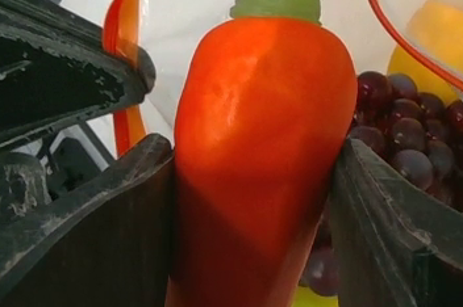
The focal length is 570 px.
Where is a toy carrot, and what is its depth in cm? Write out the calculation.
Pixel: (268, 95)
Endpoints: (185, 82), (349, 122)
Size in the image = sqrt((349 - 185)^2 + (122 - 82)^2) = 169 px
True size ≈ 3.8 cm
Distance = focal length * true size / size in the image = 570 * 3.8 / 169 = 12.8 cm
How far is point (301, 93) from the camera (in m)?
0.121
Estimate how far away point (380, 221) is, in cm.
9.2
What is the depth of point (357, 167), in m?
0.118
